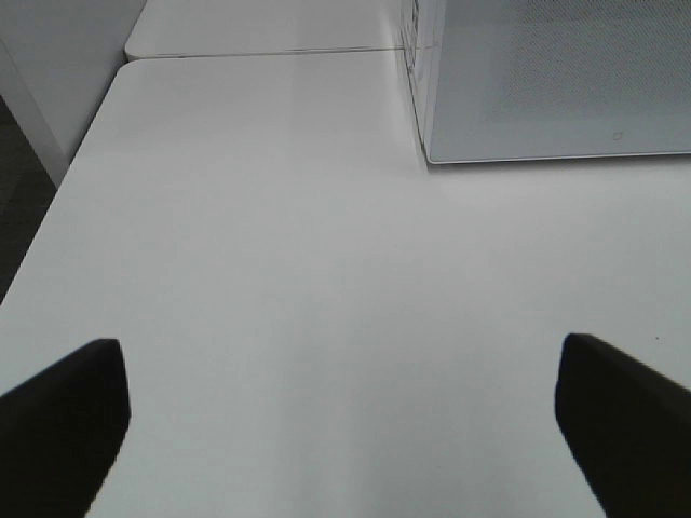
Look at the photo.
The actual distance between the point at (63,141) and the point at (308,446) is close to 32.5 cm.
Between the point at (63,141) and the point at (285,275), the lens is nearest to the point at (285,275).
From the point at (682,167) to the point at (266,295) it is 31.5 cm.
The direct distance between the point at (285,275) and the point at (421,292) works out to 9.1 cm.
Checking the point at (308,446) against the point at (421,292), the farther from the camera turns out to be the point at (421,292).
In this image, the depth of the point at (682,167) is roughly 39.3 cm.
